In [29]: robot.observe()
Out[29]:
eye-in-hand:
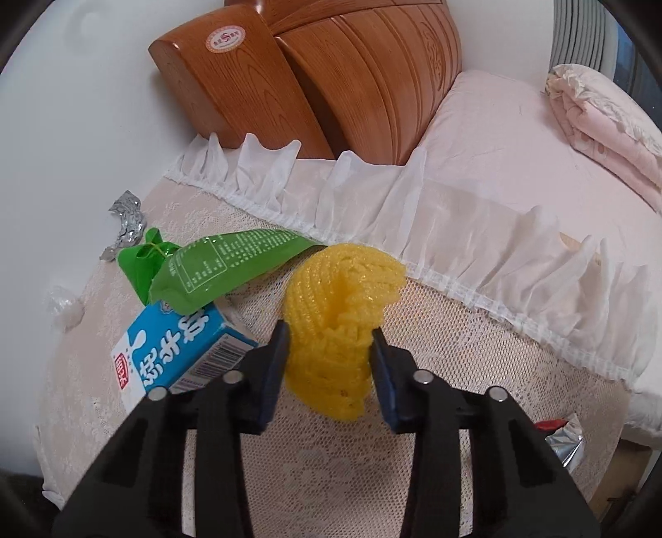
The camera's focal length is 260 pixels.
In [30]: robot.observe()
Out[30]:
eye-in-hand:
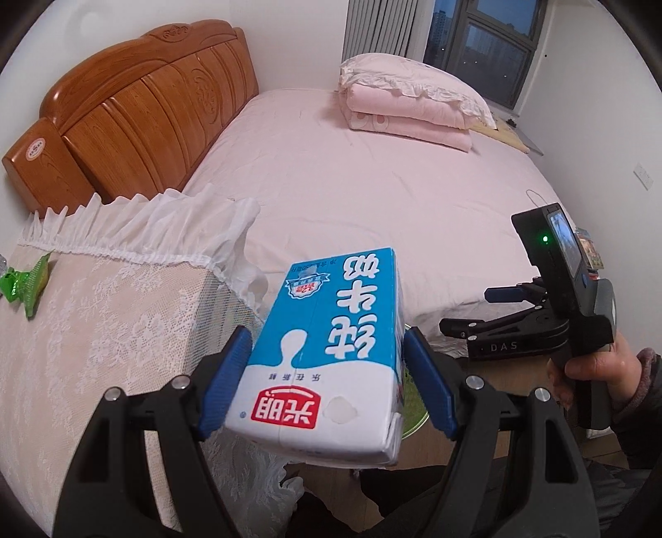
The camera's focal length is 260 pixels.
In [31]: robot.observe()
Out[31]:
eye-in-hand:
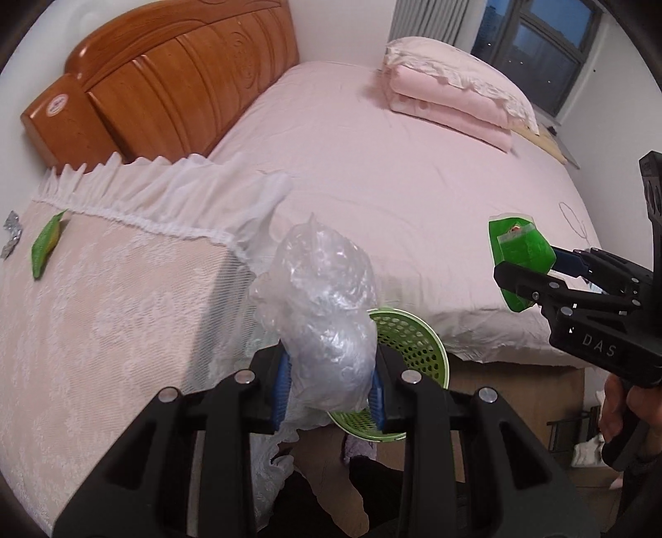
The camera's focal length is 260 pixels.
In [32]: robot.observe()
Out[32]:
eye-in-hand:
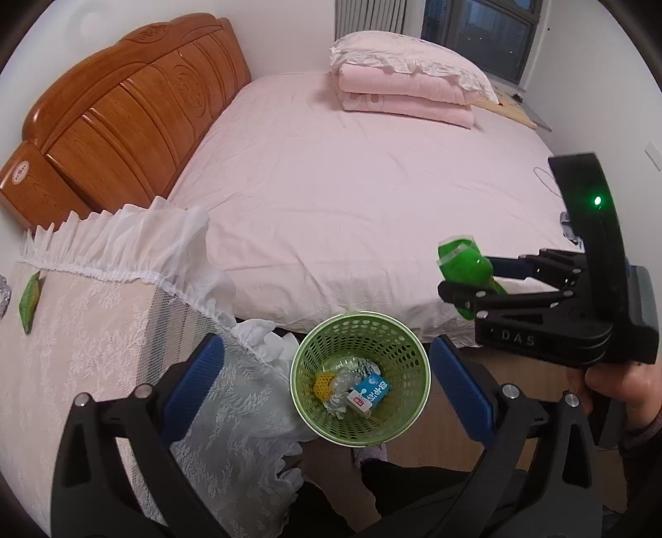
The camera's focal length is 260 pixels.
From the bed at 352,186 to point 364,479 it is 952 millimeters.
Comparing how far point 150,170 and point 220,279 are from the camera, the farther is point 150,170.
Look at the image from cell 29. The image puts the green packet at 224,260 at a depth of 127 millimeters.
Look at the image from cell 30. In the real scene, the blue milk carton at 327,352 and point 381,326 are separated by 23 millimeters, point to point.
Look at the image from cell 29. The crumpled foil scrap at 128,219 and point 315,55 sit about 358 millimeters from each other.
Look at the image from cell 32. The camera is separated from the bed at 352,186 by 708 millimeters.
